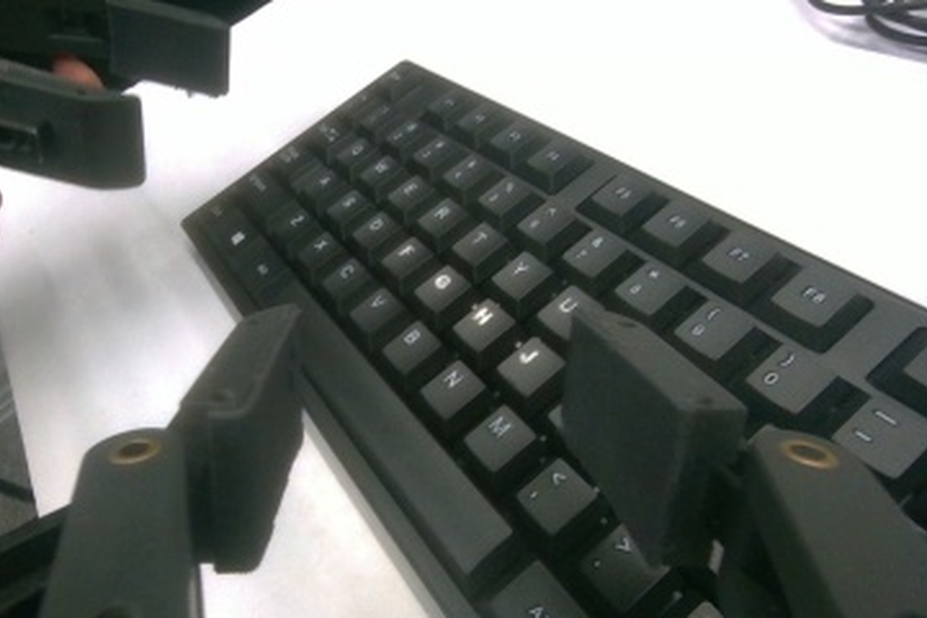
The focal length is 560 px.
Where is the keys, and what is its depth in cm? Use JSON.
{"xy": [482, 310], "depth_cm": 16.1}
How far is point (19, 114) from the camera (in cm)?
12.9
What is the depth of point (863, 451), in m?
0.112
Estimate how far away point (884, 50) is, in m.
0.203
